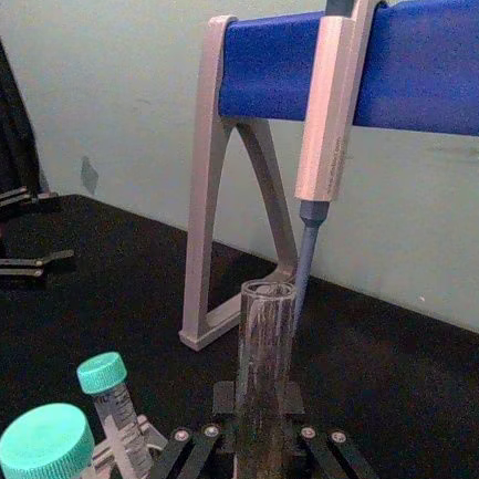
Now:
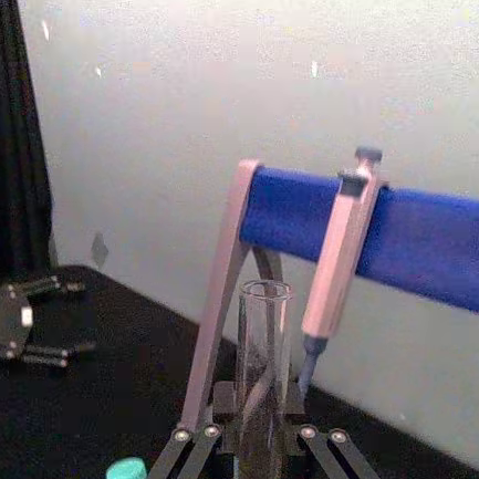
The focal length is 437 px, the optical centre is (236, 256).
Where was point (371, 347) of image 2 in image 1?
[382, 229]
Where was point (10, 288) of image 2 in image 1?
out of view
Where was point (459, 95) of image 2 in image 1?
out of view
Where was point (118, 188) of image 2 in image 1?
[96, 101]
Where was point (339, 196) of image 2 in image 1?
[325, 16]
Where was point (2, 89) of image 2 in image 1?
out of view
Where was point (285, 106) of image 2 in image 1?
out of view
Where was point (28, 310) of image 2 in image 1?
out of view
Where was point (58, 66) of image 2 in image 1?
out of view
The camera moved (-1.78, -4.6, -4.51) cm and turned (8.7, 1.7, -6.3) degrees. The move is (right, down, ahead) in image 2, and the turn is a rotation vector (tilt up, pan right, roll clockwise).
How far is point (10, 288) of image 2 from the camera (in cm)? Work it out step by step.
Same point in image 1: out of view, so can't triangulate
Depth: about 41.2 cm
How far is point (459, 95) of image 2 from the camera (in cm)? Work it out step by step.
Same point in image 1: out of view, so can't triangulate
Depth: about 36.3 cm
